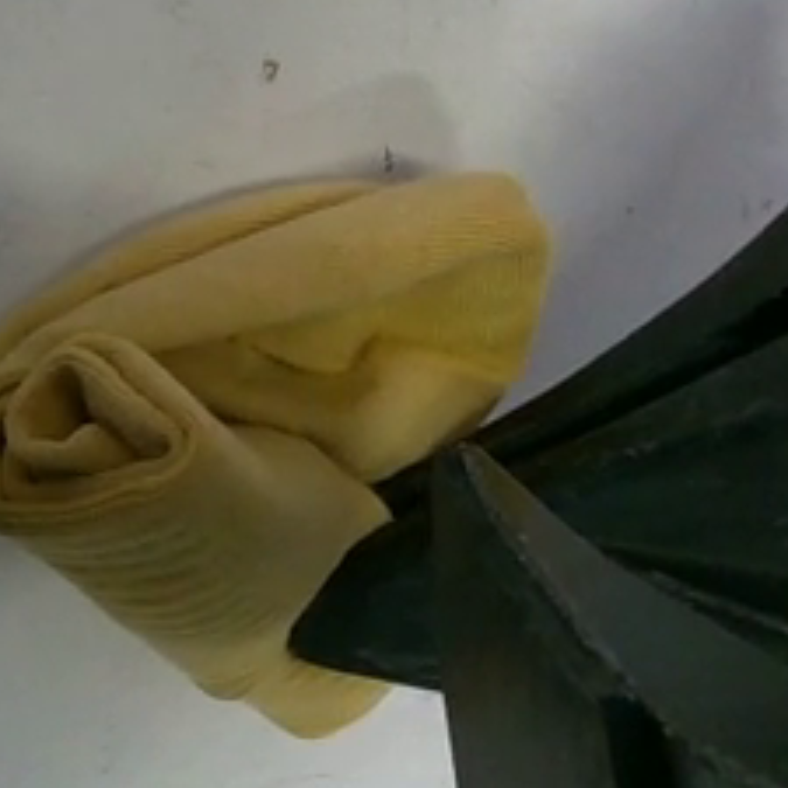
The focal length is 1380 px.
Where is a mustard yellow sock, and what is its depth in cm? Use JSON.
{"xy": [183, 418], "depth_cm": 15.4}
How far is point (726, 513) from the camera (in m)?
0.167
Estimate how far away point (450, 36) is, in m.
0.194
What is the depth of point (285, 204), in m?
0.178
